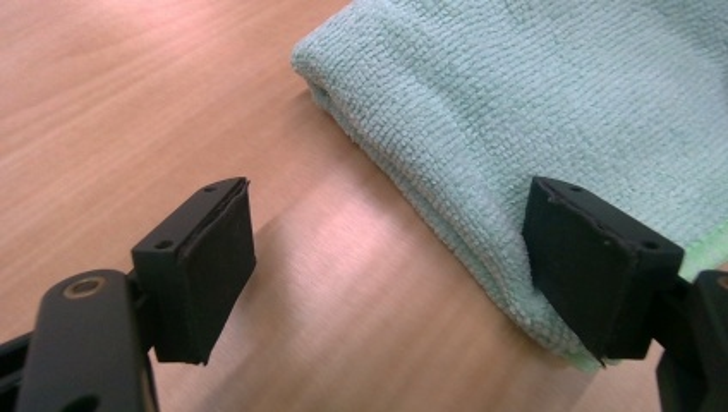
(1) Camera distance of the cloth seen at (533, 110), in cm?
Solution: 10.8 cm.
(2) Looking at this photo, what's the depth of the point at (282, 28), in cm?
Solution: 13.9 cm.
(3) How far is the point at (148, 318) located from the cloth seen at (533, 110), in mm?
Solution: 108 mm.
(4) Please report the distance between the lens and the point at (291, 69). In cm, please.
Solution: 13.2 cm.
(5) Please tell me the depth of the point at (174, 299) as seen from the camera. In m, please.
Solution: 0.065 m.
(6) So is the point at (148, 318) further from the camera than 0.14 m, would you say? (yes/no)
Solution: No.
